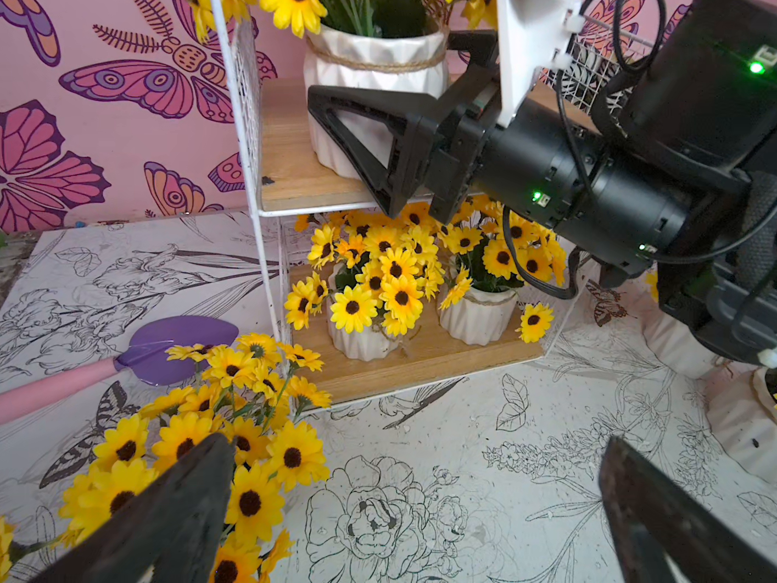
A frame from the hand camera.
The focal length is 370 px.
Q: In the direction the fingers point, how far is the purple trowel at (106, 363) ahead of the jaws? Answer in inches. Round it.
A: approximately 9 in
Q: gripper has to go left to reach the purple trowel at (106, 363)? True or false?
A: true
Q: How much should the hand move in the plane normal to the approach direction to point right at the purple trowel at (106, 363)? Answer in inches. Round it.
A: left by 12 in; down by 7 in
